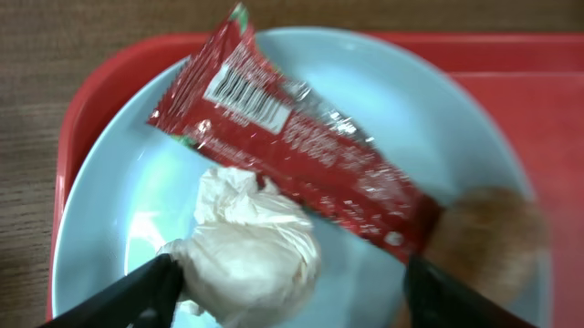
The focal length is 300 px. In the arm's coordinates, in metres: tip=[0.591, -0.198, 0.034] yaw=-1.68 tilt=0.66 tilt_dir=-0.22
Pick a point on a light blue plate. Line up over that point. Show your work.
Light blue plate: at (119, 182)
Going straight down, the gripper lands at: (289, 269)
Offset right in the picture: about -0.068 m
Offset up in the picture: about 0.031 m
Picture right, in the arm's axes = (cos(yaw), sin(yaw)) = (cos(-1.68), sin(-1.68)) = (-0.109, -0.994)
Picture up, in the arm's axes = (-sin(yaw), cos(yaw)) = (0.994, -0.109)
Move = offset right * picture right + offset up * picture up = -0.068 * (-0.109, -0.994) + 0.031 * (0.994, -0.109) = (0.038, 0.064) m
Goal = tip + move = (0.591, -0.198) + (0.038, 0.064) = (0.629, -0.134) m
Distance to move = sqrt(0.038^2 + 0.064^2) = 0.074 m
Lined up before the move (within 0.02 m)? 0.074 >= 0.02, so no
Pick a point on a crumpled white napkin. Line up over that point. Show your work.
Crumpled white napkin: at (246, 251)
Going straight down, the gripper lands at: (289, 269)
Offset right in the picture: about -0.014 m
Offset up in the picture: about 0.007 m
Picture right, in the arm's axes = (cos(yaw), sin(yaw)) = (cos(-1.68), sin(-1.68)) = (-0.109, -0.994)
Picture up, in the arm's axes = (-sin(yaw), cos(yaw)) = (0.994, -0.109)
Move = offset right * picture right + offset up * picture up = -0.014 * (-0.109, -0.994) + 0.007 * (0.994, -0.109) = (0.008, 0.013) m
Goal = tip + move = (0.591, -0.198) + (0.008, 0.013) = (0.599, -0.185) m
Distance to move = sqrt(0.008^2 + 0.013^2) = 0.015 m
Lined up before the move (within 0.02 m)? 0.015 < 0.02, so yes
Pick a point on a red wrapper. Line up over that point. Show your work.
Red wrapper: at (292, 145)
Going straight down, the gripper lands at: (289, 269)
Offset right in the picture: about 0.001 m
Offset up in the picture: about 0.044 m
Picture right, in the arm's axes = (cos(yaw), sin(yaw)) = (cos(-1.68), sin(-1.68)) = (-0.109, -0.994)
Picture up, in the arm's axes = (-sin(yaw), cos(yaw)) = (0.994, -0.109)
Move = offset right * picture right + offset up * picture up = 0.001 * (-0.109, -0.994) + 0.044 * (0.994, -0.109) = (0.044, -0.006) m
Goal = tip + move = (0.591, -0.198) + (0.044, -0.006) = (0.635, -0.204) m
Distance to move = sqrt(0.044^2 + (-0.006)^2) = 0.044 m
Lined up before the move (within 0.02 m)? 0.044 >= 0.02, so no
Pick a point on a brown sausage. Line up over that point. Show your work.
Brown sausage: at (489, 241)
Going straight down, the gripper lands at: (289, 269)
Offset right in the picture: about 0.070 m
Offset up in the picture: about 0.009 m
Picture right, in the arm's axes = (cos(yaw), sin(yaw)) = (cos(-1.68), sin(-1.68)) = (-0.109, -0.994)
Picture up, in the arm's axes = (-sin(yaw), cos(yaw)) = (0.994, -0.109)
Move = offset right * picture right + offset up * picture up = 0.070 * (-0.109, -0.994) + 0.009 * (0.994, -0.109) = (0.001, -0.071) m
Goal = tip + move = (0.591, -0.198) + (0.001, -0.071) = (0.592, -0.269) m
Distance to move = sqrt(0.001^2 + (-0.071)^2) = 0.071 m
Lined up before the move (within 0.02 m)? 0.071 >= 0.02, so no
